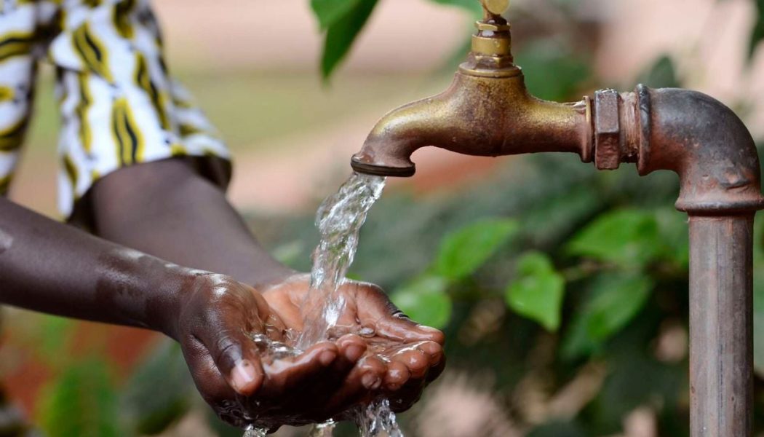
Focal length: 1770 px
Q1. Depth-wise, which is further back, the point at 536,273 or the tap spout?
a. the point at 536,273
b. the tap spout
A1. a.

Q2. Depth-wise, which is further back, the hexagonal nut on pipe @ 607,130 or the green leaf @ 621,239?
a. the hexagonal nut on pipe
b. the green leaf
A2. b.

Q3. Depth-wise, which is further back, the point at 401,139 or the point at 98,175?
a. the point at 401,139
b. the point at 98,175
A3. b.

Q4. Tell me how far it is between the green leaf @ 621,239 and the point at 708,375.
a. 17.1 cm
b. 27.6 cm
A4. b.

